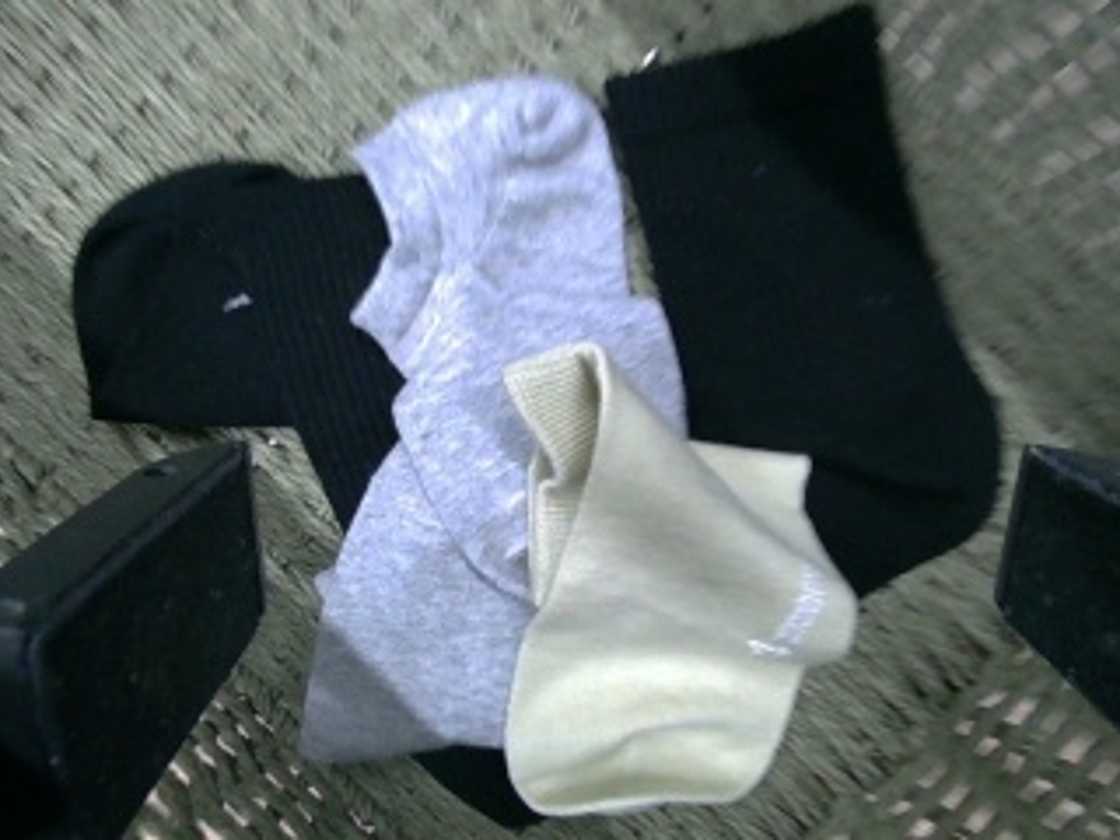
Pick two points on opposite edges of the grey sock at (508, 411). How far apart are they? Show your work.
Physical span ≈ 17.5 cm
Endpoints: (477, 744), (541, 79)
Span in the image = √((541 − 477)² + (744 − 79)²) = 668 px
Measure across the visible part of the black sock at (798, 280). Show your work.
Physical span ≈ 14.9 cm
Endpoints: (730, 55), (890, 580)
Span in the image = √((890 − 730)² + (580 − 55)²) = 549 px
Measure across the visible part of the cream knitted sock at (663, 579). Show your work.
Physical span ≈ 7.4 cm
Endpoints: (533, 579), (841, 579)
Span in the image = 841 − 533 = 308 px
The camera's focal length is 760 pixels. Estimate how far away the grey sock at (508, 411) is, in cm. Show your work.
Depth = focal length × physical span / span in the image = 760 × 17.5 / 668 = 19.9 cm
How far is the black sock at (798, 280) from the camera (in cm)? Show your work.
Depth = focal length × physical span / span in the image = 760 × 14.9 / 549 = 20.6 cm
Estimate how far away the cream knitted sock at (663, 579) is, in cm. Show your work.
Depth = focal length × physical span / span in the image = 760 × 7.4 / 308 = 18.3 cm
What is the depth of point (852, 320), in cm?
20.4
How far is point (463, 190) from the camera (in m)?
0.193
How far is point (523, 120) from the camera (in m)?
0.196
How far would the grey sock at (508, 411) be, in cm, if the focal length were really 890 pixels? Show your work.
Depth = focal length × physical span / span in the image = 890 × 17.5 / 668 = 23.3 cm
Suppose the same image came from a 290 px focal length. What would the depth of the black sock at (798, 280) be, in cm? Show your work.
Depth = focal length × physical span / span in the image = 290 × 14.9 / 549 = 7.9 cm
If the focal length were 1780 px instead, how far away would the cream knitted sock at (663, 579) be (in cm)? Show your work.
Depth = focal length × physical span / span in the image = 1780 × 7.4 / 308 = 42.8 cm
